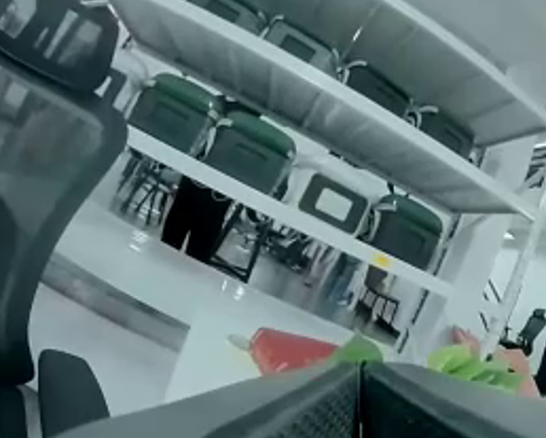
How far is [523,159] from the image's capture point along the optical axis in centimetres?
145.6

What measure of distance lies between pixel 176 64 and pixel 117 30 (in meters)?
1.041

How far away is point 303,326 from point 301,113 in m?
0.943

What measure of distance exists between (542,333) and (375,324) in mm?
2928

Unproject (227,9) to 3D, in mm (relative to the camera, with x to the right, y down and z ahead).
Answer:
(-202, -769, 1086)

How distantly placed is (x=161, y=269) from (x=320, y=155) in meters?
0.748

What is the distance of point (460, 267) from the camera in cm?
147.8

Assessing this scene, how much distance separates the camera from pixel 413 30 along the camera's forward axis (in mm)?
1067

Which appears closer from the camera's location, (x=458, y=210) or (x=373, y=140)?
(x=373, y=140)

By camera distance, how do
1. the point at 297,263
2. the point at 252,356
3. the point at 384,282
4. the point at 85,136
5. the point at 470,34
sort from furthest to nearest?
the point at 297,263
the point at 384,282
the point at 470,34
the point at 85,136
the point at 252,356

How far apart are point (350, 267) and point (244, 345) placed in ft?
13.772

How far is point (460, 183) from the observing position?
1171mm

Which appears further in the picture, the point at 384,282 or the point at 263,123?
the point at 384,282

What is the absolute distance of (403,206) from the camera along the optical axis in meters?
1.127

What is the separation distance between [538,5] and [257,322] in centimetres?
249.2

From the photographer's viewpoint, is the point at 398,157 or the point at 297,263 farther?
the point at 297,263

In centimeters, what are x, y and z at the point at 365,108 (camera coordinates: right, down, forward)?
(28.9, -36.2, 97.6)

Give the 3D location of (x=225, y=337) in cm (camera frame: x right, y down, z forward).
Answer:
(-8.8, 20.8, 56.5)

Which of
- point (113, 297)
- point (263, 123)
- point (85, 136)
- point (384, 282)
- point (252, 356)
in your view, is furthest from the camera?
point (384, 282)

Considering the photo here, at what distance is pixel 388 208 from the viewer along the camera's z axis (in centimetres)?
113.9

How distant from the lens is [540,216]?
100.7 centimetres

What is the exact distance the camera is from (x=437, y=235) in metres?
1.148

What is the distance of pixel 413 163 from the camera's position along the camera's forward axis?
1258 millimetres
